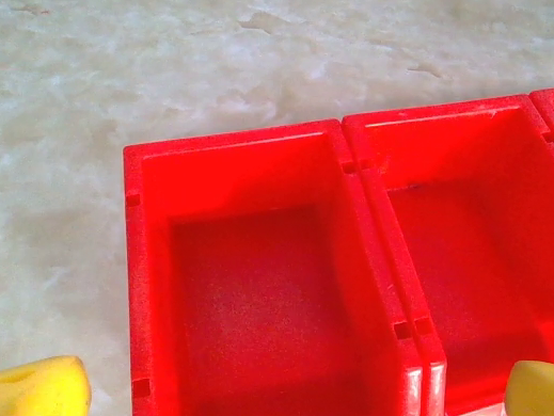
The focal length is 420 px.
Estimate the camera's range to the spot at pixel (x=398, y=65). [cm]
37.5 cm.
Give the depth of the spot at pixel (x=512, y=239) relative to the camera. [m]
0.271 m.
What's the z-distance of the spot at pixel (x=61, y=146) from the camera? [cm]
32.5 cm.
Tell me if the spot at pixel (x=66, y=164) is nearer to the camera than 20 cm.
No.
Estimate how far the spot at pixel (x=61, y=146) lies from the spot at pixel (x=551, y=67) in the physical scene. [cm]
42.6 cm.
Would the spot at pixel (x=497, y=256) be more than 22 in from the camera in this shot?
No.
